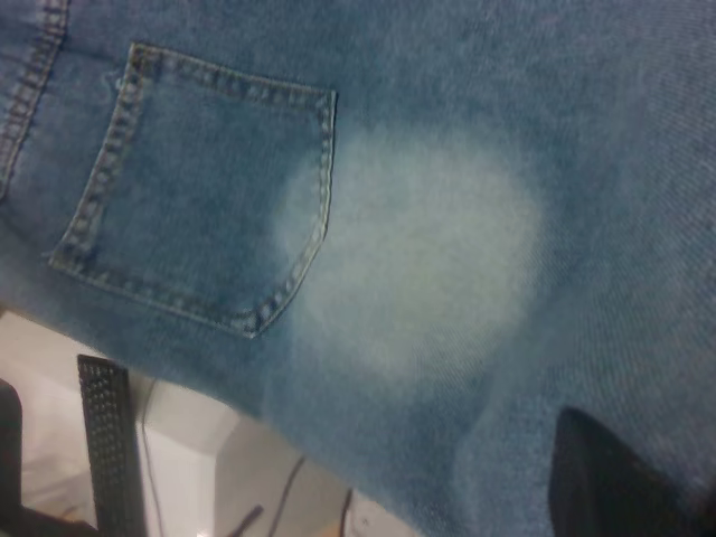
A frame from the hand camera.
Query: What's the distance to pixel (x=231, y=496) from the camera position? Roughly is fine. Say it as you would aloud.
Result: One hundred ten centimetres
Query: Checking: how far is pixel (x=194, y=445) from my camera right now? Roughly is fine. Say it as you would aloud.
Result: One hundred nine centimetres
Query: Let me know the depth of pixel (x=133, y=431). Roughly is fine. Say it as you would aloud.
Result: One hundred seventeen centimetres
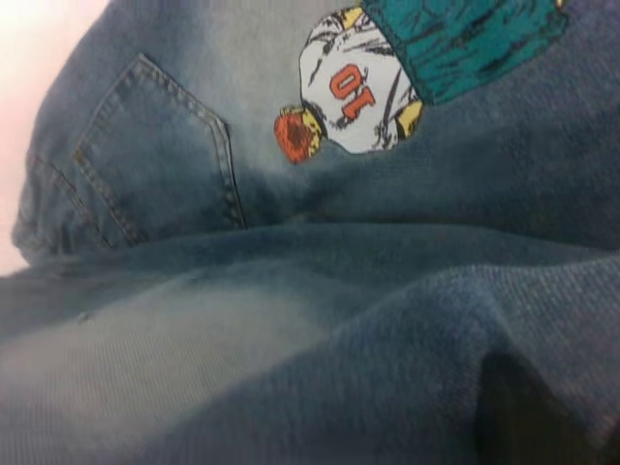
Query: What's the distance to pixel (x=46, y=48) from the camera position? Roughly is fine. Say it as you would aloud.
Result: Thirty-eight centimetres
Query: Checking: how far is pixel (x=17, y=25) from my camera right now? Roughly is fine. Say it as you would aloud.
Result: Thirty-nine centimetres
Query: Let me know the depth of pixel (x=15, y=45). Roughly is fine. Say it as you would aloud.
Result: Forty centimetres
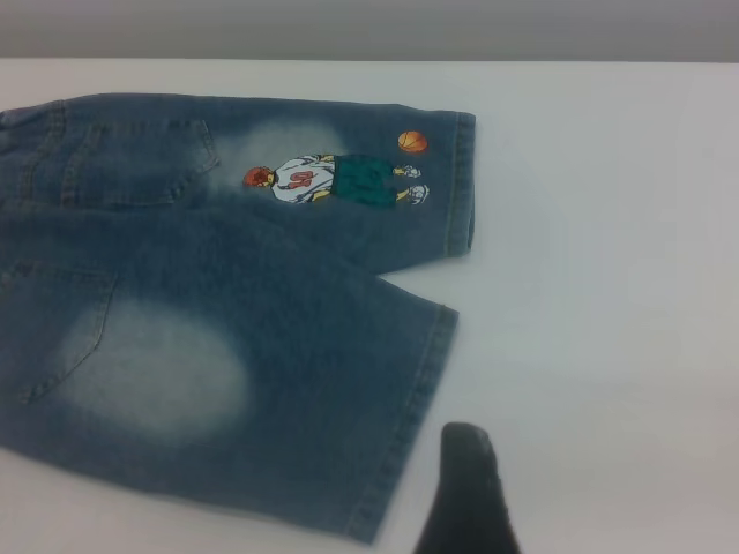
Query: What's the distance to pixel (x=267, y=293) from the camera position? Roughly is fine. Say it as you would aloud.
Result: Fifty-four centimetres
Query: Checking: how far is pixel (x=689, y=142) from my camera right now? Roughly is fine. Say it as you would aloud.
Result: Sixty-one centimetres
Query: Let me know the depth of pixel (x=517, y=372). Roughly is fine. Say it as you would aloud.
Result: Forty-eight centimetres
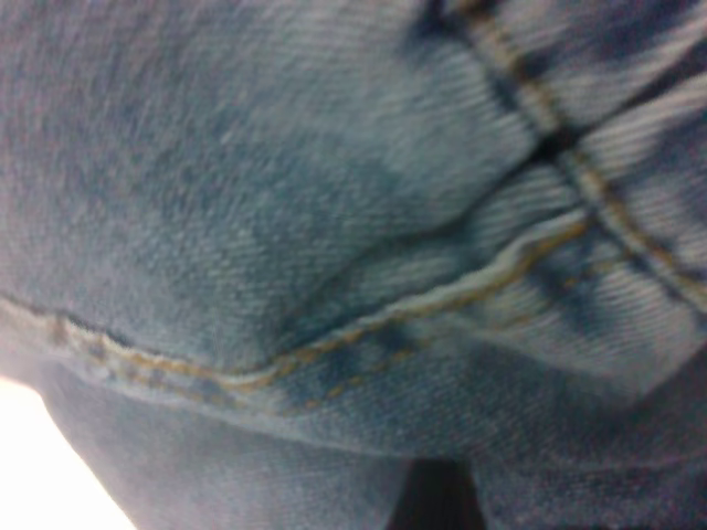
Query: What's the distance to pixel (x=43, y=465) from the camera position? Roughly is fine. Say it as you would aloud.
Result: Seventeen centimetres
